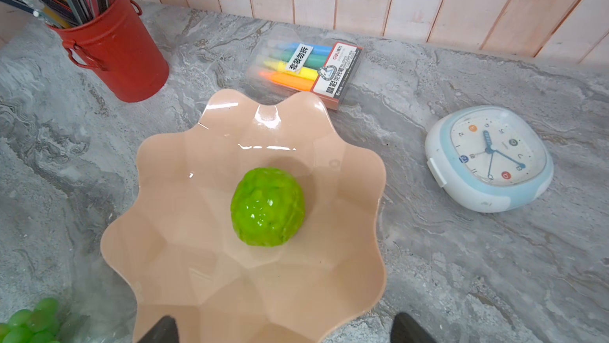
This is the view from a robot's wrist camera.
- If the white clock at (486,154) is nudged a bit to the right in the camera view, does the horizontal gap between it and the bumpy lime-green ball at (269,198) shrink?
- No
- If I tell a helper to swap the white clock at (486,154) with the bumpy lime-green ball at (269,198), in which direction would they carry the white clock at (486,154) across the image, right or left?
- Left
